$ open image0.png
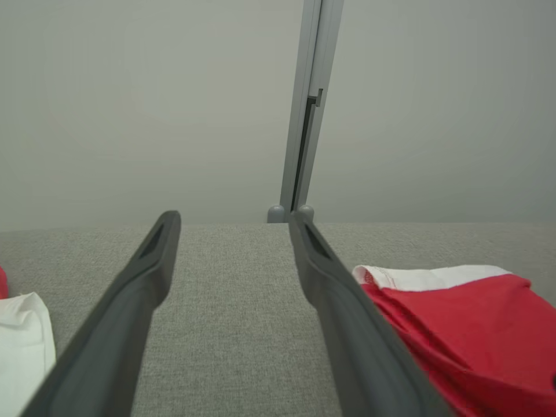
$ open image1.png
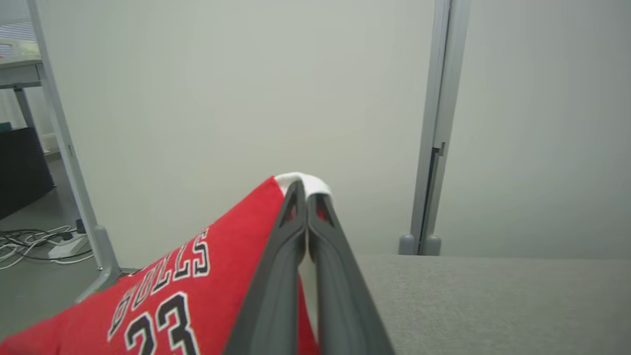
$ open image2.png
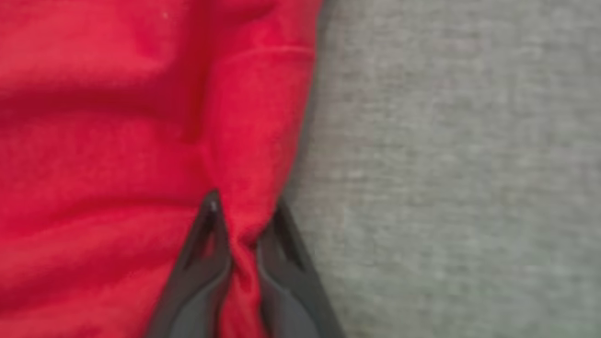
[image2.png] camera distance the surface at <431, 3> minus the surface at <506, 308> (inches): 1.5
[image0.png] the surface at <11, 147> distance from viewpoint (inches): 19.4
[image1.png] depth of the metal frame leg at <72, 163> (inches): 28.9
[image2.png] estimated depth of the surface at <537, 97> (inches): 3.8
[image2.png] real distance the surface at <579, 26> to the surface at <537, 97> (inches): 0.9
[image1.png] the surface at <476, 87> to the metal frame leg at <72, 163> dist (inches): 44.8
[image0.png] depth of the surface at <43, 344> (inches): 7.1
